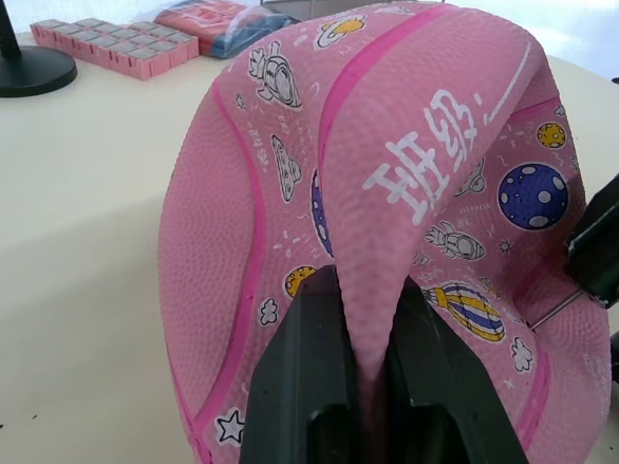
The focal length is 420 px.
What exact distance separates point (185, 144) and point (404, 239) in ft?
0.333

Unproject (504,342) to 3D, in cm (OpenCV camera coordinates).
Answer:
(5.2, 3.0, 11.1)

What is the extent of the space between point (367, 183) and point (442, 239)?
0.271ft

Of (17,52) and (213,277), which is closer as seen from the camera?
(213,277)

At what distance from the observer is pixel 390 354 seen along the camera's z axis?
6.3 centimetres

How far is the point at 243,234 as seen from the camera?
12.5cm

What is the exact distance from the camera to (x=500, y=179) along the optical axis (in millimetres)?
138

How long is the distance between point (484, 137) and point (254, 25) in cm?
50.6

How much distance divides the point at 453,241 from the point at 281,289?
6.4 centimetres

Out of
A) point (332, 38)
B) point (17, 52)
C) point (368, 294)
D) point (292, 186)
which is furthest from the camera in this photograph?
point (17, 52)

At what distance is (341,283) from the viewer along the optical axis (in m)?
0.066

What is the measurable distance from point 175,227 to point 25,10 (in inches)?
19.42

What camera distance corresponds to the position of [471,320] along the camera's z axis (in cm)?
11.3

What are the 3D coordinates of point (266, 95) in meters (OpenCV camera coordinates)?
(-0.012, -0.038, 0.116)

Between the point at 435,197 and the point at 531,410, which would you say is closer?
the point at 435,197

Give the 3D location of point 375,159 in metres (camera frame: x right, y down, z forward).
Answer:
(0.010, -0.011, 0.066)

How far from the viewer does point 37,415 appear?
0.163m

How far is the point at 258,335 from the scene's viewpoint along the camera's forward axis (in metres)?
0.106

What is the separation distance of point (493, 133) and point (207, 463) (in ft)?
0.318

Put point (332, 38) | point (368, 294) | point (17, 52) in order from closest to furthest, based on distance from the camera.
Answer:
point (368, 294)
point (332, 38)
point (17, 52)

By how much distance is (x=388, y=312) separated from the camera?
6.3 centimetres

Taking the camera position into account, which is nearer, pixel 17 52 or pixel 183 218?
pixel 183 218

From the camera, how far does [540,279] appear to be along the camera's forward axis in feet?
0.456
